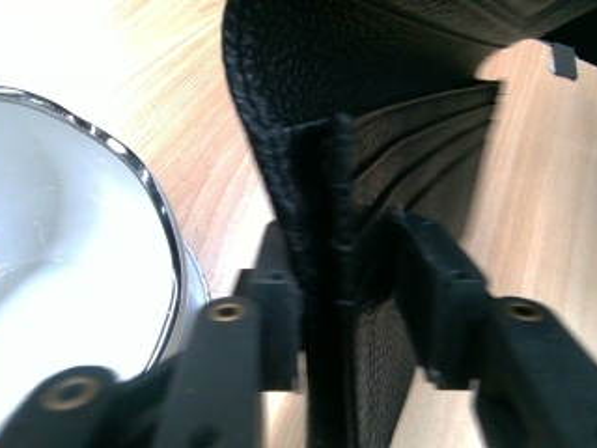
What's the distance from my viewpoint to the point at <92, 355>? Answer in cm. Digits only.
18.0
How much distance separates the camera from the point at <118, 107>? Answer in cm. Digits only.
26.8
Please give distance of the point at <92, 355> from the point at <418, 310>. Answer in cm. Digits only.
15.6
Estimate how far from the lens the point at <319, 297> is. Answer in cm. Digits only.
8.7
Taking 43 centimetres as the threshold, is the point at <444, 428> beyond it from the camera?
no
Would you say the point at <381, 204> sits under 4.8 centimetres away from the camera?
no
